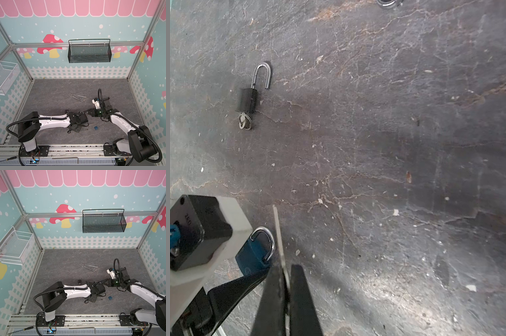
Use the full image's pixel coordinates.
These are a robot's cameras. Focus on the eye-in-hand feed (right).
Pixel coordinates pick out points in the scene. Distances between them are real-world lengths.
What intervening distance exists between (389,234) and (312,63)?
16.0 centimetres

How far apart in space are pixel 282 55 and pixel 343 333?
25.6 cm

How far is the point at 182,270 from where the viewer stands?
0.120 m

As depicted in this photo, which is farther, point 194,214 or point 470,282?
point 470,282

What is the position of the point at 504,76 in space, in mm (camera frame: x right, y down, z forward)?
(89, -48, 146)

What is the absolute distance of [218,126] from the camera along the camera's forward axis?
30.4cm

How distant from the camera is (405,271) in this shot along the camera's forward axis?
168 millimetres

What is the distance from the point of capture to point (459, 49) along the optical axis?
0.156 metres

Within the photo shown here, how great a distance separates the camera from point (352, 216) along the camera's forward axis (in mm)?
189

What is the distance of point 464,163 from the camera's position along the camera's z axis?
15.4 centimetres

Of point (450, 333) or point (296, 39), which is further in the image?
point (296, 39)

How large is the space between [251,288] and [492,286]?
7.04 inches

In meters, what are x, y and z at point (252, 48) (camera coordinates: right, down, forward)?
(-0.112, -0.147, 0.268)

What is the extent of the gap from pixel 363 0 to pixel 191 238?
0.697 feet

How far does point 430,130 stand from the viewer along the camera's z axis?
0.533ft

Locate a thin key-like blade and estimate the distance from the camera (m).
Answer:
(277, 230), 0.221 m

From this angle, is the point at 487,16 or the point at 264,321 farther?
the point at 487,16

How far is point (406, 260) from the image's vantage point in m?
0.168
